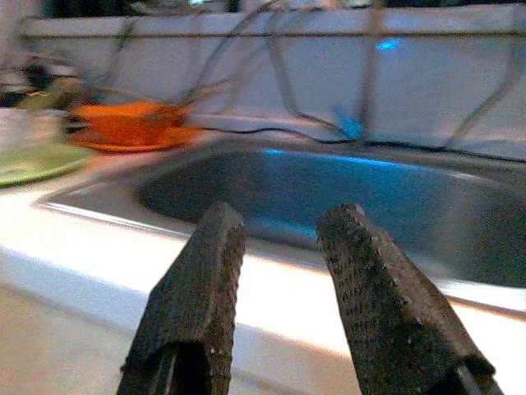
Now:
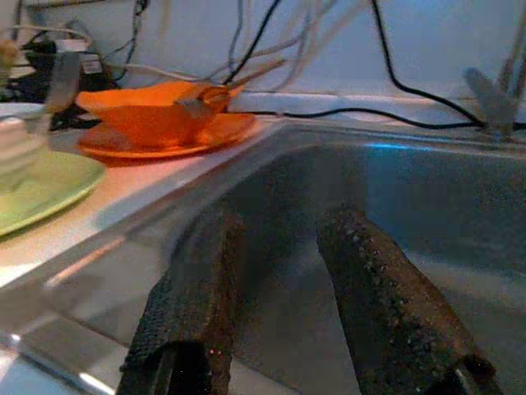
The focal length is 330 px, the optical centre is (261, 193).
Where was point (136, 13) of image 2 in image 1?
[114, 50]
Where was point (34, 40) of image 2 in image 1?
[28, 64]
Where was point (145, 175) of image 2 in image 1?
[118, 160]
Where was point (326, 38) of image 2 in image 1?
[252, 78]
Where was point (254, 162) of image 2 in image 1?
[193, 156]
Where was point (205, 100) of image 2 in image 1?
[162, 114]
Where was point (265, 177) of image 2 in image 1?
[200, 166]
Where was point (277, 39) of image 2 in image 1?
[219, 77]
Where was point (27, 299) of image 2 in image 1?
[60, 197]
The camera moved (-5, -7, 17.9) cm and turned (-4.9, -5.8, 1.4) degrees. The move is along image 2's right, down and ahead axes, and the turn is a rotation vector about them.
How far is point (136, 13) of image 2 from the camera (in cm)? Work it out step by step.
Match in image 1: (114, 50)
Lens distortion: small
Corrected for the turn = (114, 50) rotated by (4.9, 5.8, -1.4) degrees = (144, 25)
Shift in y = 25 - 13 = 12 px
Pixels from centre = 25 - 193 = -168 px
Depth = (focal length * move down - pixels from centre * move ahead) / shift = (330 * (-7) - (-168) * 17.9) / 12 = (-2310 - (-3007.2)) / 12 = 697.2 / 12 = 58.1 cm
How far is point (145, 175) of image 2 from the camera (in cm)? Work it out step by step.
Match in image 1: (118, 160)
Lens distortion: small
Corrected for the turn = (118, 160) rotated by (4.9, 5.8, -1.4) degrees = (154, 136)
Shift in y = 136 - 175 = -39 px
Pixels from centre = 136 - 193 = -57 px
Depth = (focal length * move down - pixels from centre * move ahead) / shift = (330 * (-7) - (-57) * 17.9) / (-39) = (-2310 - (-1020.3)) / (-39) = -1289.7 / (-39) = 33.1 cm
